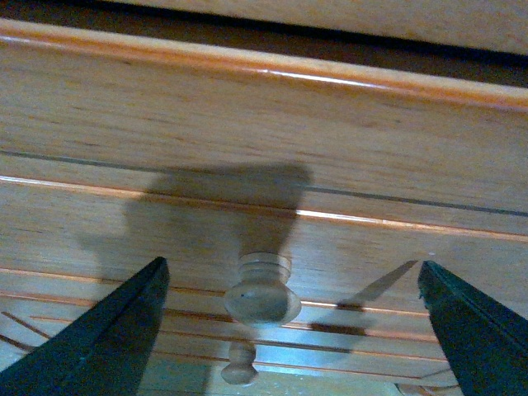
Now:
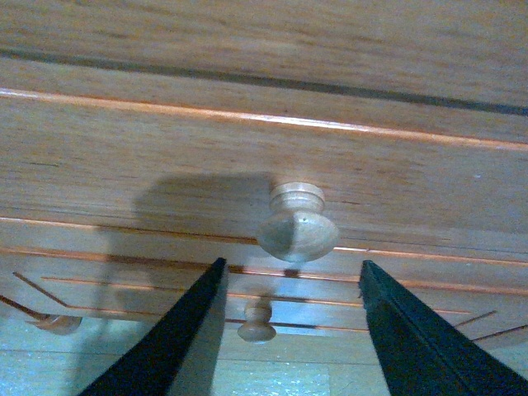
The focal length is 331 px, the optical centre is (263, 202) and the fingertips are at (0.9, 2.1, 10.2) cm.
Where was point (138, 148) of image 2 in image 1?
[114, 223]
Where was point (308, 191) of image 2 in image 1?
[272, 262]
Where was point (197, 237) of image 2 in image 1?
[180, 290]
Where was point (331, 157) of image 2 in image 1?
[292, 235]
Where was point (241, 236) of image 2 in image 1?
[219, 290]
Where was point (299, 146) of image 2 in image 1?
[261, 226]
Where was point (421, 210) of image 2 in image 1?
[384, 277]
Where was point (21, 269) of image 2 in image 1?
[12, 310]
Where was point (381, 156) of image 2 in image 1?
[338, 236]
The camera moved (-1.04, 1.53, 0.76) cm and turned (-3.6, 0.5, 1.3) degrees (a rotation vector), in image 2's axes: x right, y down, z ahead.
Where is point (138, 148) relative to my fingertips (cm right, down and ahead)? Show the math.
Same point in image 1: (114, 223)
Lens distortion: small
With the camera's turn undone = (114, 223) rotated by (3.6, -0.5, -1.3) degrees = (111, 206)
Shift in y = 206 - 148 = 58 px
Pixels from centre = 206 - 202 = 4 px
Depth = (focal length × move down - pixels from centre × move ahead) / shift = (331 × 1.53 - 4 × 0.76) / 58 = (506.43 - 3.04) / 58 = 503.39 / 58 = 8.7 cm
Right of the camera = (x - centre x) × depth / focal length = (138 - 263) × 8.7 / 331 = -3.3 cm
Down from the camera = (y - centre y) × depth / focal length = (148 - 202) × 8.7 / 331 = -1.4 cm
Offset = (right, down, depth) - fingertips = (-3.3, -1.4, 8.7) - (0.9, 2.1, 10.2) = (-4.2, -3.5, -1.5) cm
Between the fingers? no
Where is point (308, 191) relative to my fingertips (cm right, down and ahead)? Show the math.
Same point in image 1: (272, 262)
Lens distortion: small
With the camera's turn undone = (272, 262) rotated by (3.6, -0.5, -1.3) degrees = (270, 241)
Shift in y = 241 - 191 = 50 px
Pixels from centre = 241 - 202 = 39 px
Depth = (focal length × move down - pixels from centre × move ahead) / shift = (331 × 1.53 - 39 × 0.76) / 50 = (506.43 - 29.64) / 50 = 476.79 / 50 = 9.5 cm
Right of the camera = (x - centre x) × depth / focal length = (308 - 263) × 9.5 / 331 = 1.3 cm
Down from the camera = (y - centre y) × depth / focal length = (191 - 202) × 9.5 / 331 = -0.3 cm
Offset = (right, down, depth) - fingertips = (1.3, -0.3, 9.5) - (0.9, 2.1, 10.2) = (0.4, -2.4, -0.7) cm
Between the fingers? no
